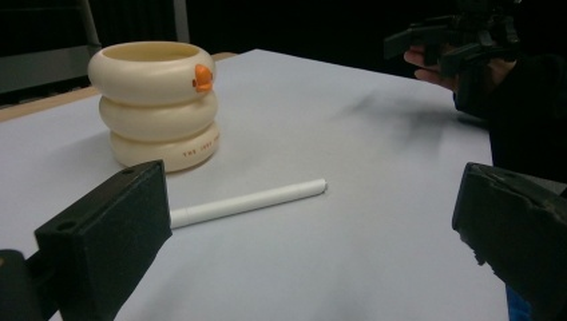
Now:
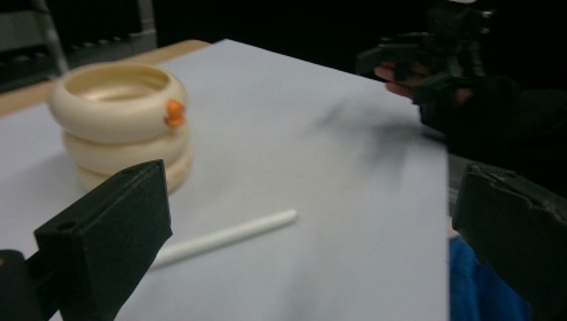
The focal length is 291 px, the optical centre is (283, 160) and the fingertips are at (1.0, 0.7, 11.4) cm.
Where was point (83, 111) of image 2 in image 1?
[119, 71]
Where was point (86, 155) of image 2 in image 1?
[120, 121]
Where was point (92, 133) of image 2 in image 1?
[126, 92]
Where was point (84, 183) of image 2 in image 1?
[117, 153]
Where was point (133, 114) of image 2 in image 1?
[163, 75]
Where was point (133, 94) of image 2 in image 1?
[164, 60]
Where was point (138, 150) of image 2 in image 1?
[168, 114]
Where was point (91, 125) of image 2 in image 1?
[125, 84]
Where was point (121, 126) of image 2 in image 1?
[152, 85]
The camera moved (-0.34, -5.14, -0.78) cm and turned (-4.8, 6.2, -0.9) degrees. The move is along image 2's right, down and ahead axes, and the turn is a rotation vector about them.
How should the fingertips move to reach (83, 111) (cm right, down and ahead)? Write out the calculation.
Same point in image 1: (119, 71)
Lens distortion: small
Corrected for the turn = (119, 71) rotated by (4.8, -6.2, 0.9) degrees = (70, 33)
Parallax in y = 33 - 111 = -78 px
Pixels from centre = 33 - 160 = -127 px
Depth = (focal length × move down - pixels from centre × move ahead) / parallax = (291 × (-5.14) - (-127) × (-0.78)) / (-78) = (-1495.74 - 99.06) / (-78) = -1594.8 / (-78) = 20.4 cm
Right of the camera = (x - centre x) × depth / focal length = (83 - 283) × 20.4 / 291 = -14.0 cm
Down from the camera = (y - centre y) × depth / focal length = (111 - 160) × 20.4 / 291 = -3.4 cm
From the fingertips = (right, down, depth) - fingertips = (-14.0, -3.4, 20.4) - (1.0, 0.7, 11.4) = (-15.0, -4.1, 9.0) cm
Between the fingers? no
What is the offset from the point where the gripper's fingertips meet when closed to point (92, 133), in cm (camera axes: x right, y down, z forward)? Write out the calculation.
Same point in image 1: (126, 92)
Lens distortion: small
Corrected for the turn = (126, 92) rotated by (4.8, -6.2, 0.9) degrees = (79, 57)
Parallax in y = 57 - 133 = -76 px
Pixels from centre = 57 - 160 = -103 px
Depth = (focal length × move down - pixels from centre × move ahead) / parallax = (291 × (-5.14) - (-103) × (-0.78)) / (-76) = (-1495.74 - 80.34) / (-76) = -1576.08 / (-76) = 20.7 cm
Right of the camera ≈ -13.7 cm
Down from the camera ≈ -2.0 cm
From the fingertips = (right, down, depth) - fingertips = (-13.7, -2.0, 20.7) - (1.0, 0.7, 11.4) = (-14.7, -2.7, 9.3) cm
Between the fingers? no
